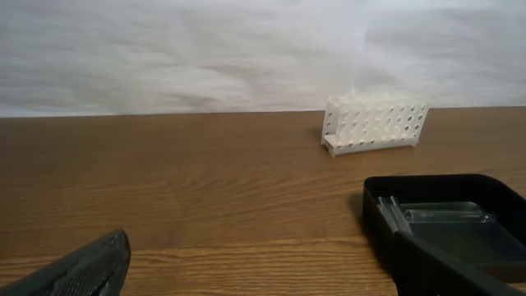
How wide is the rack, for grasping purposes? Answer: The rack: about 102 mm.
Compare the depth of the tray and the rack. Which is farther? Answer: The rack sits farther back.
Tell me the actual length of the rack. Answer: It's 185 mm long.
